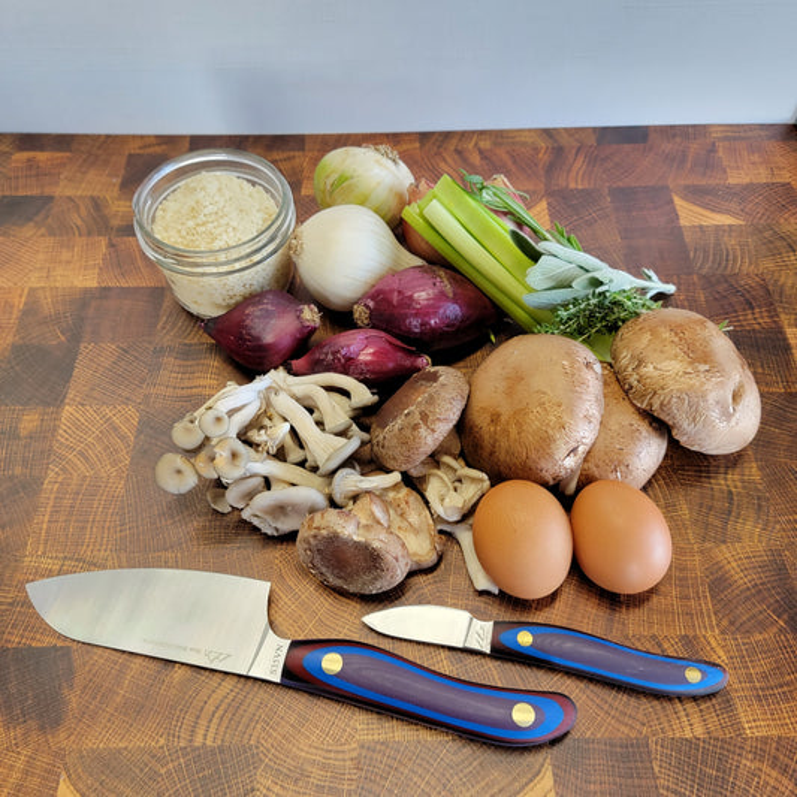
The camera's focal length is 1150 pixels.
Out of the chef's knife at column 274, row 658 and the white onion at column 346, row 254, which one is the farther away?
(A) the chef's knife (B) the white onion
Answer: (B) the white onion
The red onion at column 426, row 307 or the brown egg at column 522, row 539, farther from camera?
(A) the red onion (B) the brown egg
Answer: (A) the red onion
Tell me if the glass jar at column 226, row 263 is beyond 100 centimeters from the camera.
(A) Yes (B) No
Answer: (B) No
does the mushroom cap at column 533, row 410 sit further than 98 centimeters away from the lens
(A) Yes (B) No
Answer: (B) No
